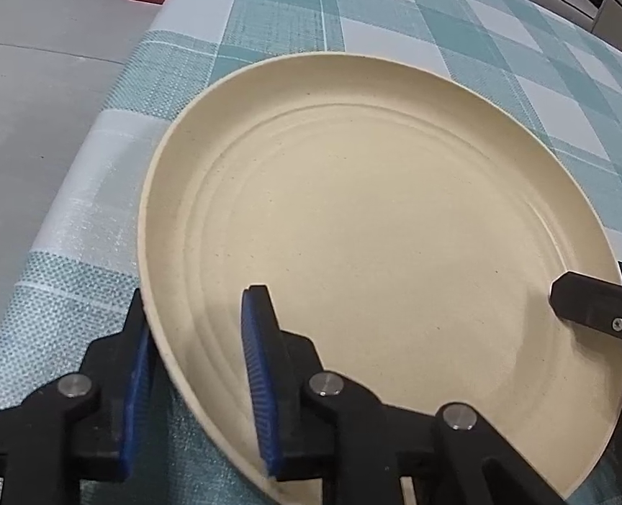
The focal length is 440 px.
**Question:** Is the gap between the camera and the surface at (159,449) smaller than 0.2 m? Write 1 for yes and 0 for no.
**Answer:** 1

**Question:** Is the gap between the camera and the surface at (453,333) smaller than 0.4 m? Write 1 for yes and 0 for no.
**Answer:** 1

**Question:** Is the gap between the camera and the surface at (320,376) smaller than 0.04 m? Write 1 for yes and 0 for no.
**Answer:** 0

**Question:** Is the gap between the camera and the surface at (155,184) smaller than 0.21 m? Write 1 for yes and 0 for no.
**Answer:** 1

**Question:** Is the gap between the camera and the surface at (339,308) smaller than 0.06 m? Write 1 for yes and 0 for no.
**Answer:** 0

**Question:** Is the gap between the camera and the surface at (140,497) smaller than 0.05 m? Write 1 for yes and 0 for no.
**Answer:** 0

